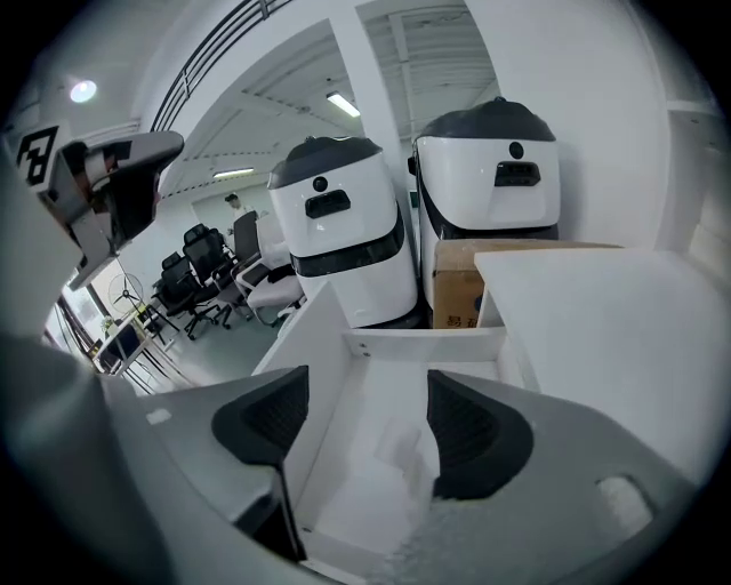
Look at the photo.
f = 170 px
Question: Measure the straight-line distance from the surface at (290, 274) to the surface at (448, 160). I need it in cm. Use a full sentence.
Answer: The surface at (290, 274) and the surface at (448, 160) are 113.9 cm apart.

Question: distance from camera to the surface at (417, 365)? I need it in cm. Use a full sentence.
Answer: From where the picture was taken, the surface at (417, 365) is about 31.1 cm away.

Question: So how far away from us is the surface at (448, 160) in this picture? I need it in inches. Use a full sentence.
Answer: Seen from the camera, the surface at (448, 160) lies at a depth of 16.9 in.

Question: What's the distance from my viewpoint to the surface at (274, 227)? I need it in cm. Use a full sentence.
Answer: Along the camera's viewing axis, the surface at (274, 227) is 125.3 cm out.

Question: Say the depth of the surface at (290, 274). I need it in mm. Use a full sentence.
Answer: The surface at (290, 274) appears at a camera distance of 1184 mm.

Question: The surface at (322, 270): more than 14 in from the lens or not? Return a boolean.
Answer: True

